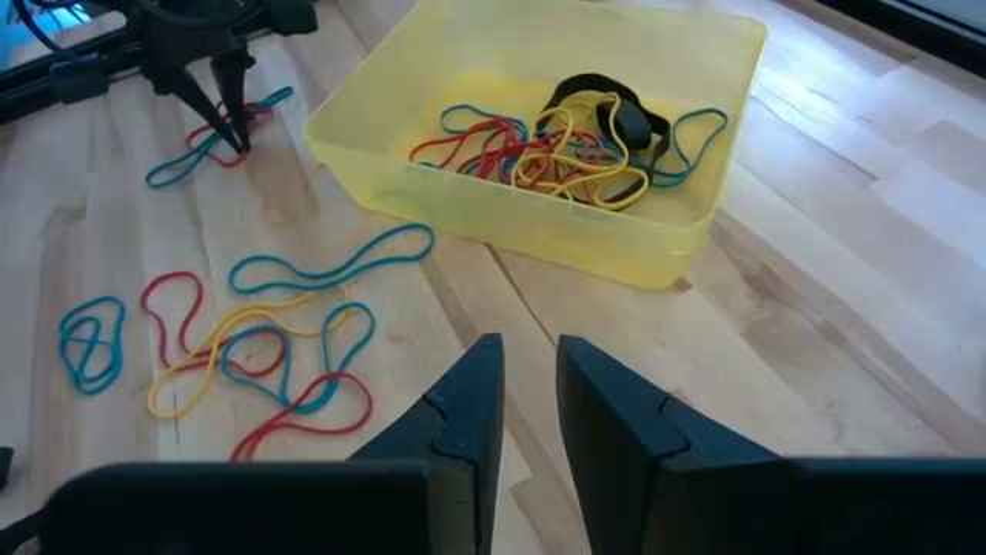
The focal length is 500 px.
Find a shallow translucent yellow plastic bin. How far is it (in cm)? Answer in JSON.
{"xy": [484, 53], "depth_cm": 42.4}
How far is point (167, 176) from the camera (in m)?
0.422
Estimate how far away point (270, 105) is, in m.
0.461
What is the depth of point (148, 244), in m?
0.377
